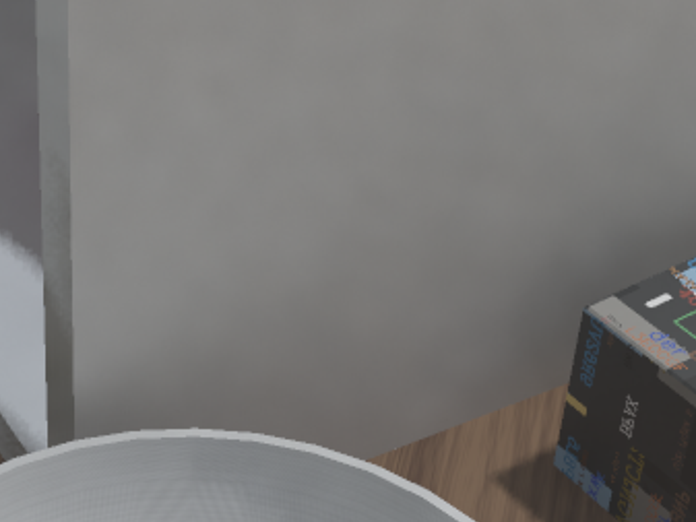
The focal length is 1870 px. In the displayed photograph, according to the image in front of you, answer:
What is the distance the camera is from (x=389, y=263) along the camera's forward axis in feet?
1.697

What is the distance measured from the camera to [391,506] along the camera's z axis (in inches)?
18.57

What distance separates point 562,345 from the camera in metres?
0.584

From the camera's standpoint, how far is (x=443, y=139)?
50.1cm

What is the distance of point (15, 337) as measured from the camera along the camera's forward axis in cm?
56.7

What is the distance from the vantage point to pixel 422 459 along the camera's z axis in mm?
564
